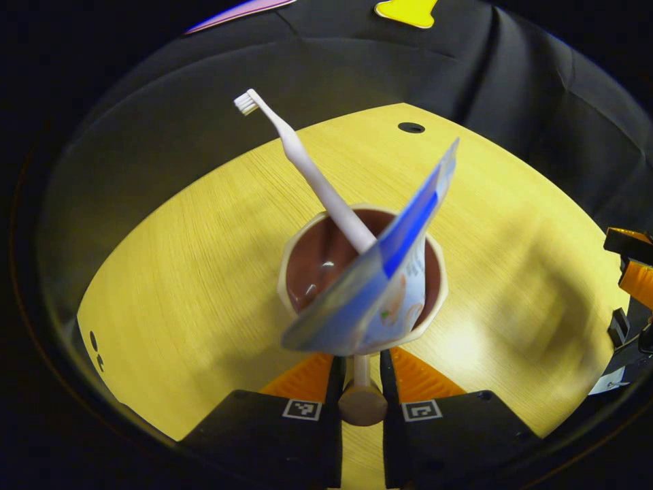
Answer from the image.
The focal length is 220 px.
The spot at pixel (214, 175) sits 30 centimetres from the camera.
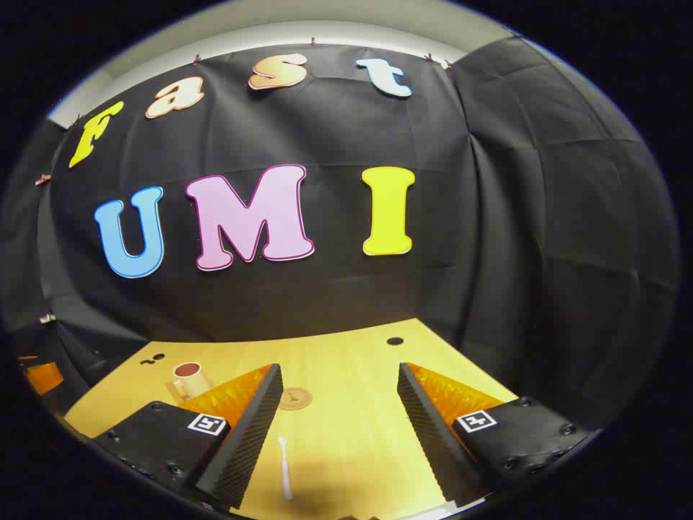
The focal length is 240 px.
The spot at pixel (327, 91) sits 60 centimetres from the camera.
